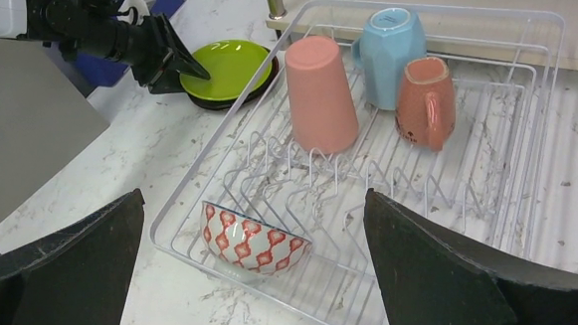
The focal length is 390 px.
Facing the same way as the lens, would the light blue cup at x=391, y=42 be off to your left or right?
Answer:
right
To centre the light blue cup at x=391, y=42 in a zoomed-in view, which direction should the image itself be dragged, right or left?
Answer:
left
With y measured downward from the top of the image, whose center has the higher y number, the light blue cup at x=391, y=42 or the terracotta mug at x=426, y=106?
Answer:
the terracotta mug
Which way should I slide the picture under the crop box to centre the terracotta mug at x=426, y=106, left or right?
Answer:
left
